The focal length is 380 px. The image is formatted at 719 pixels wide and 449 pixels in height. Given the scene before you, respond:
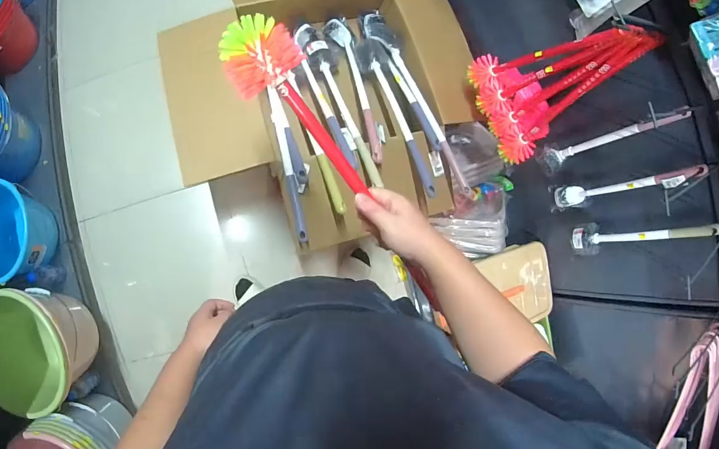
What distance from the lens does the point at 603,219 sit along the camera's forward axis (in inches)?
35.41

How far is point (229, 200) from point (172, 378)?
100.2cm

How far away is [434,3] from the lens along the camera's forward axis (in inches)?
37.99

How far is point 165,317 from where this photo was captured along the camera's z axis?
125.4 centimetres

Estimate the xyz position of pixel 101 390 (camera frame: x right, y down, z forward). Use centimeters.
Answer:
(-85.6, 59.0, 99.3)

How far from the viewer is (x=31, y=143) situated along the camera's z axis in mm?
931

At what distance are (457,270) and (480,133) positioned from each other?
3.102 ft

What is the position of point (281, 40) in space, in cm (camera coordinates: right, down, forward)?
(-8.4, -20.9, 39.0)

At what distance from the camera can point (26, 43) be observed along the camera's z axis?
881mm

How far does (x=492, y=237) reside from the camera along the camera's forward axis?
3.671 feet

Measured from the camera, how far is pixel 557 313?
3.960 ft

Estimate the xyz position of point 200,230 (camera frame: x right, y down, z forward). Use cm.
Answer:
(-57.8, 2.3, 131.2)

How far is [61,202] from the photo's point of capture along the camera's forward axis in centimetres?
104.5

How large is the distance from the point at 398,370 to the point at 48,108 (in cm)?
152.6

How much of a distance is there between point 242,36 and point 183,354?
43.4cm

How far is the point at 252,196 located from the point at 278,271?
30.5cm

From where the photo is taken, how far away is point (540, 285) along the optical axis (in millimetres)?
1148

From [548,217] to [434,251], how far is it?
844 millimetres
